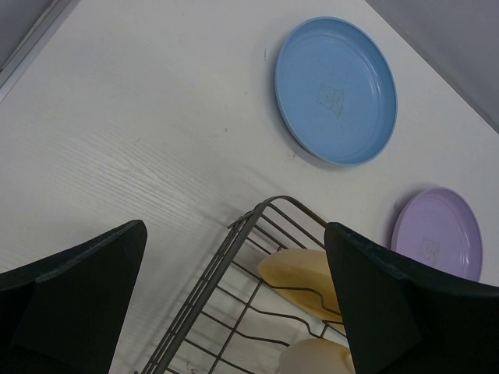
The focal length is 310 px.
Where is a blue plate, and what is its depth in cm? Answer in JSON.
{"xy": [335, 86], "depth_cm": 42.2}
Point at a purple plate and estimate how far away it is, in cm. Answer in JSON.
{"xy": [437, 231], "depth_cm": 48.6}
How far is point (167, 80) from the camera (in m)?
0.335
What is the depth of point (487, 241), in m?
0.540
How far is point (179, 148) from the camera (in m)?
0.335
